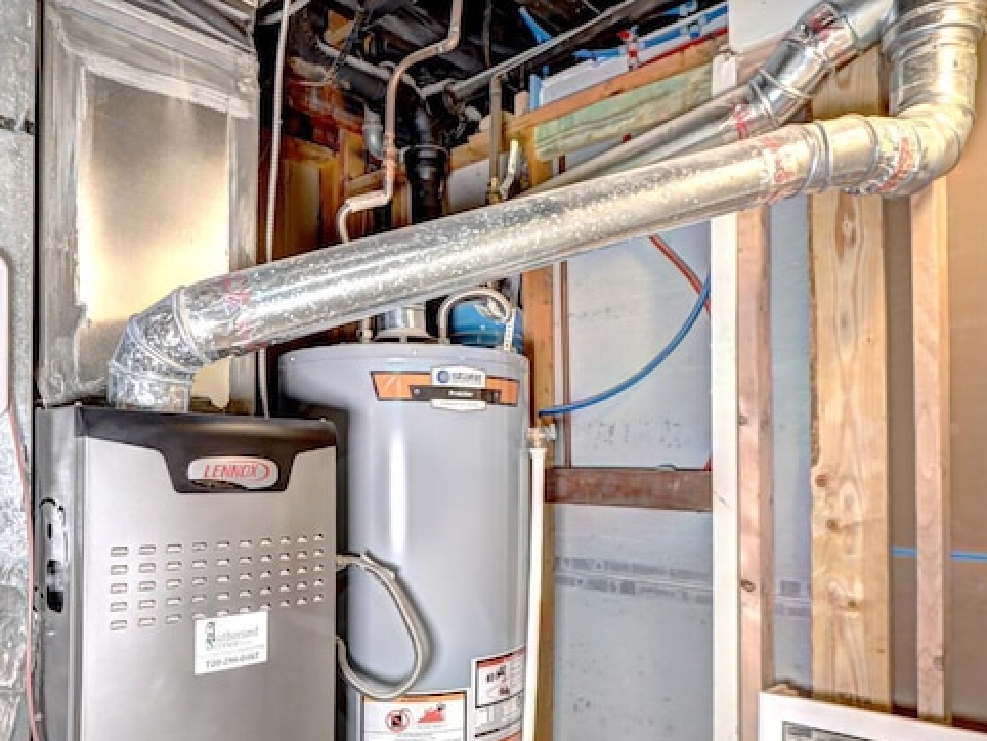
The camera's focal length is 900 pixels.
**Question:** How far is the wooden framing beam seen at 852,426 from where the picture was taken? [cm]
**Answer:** 191.5

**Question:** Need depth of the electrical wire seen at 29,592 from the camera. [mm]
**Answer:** 1574

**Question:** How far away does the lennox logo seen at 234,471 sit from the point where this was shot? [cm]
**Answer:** 161.1

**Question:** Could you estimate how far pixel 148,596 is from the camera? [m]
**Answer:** 1.525

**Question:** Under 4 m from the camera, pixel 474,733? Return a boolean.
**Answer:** true

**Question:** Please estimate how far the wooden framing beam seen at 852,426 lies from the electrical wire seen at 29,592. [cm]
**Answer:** 166.7

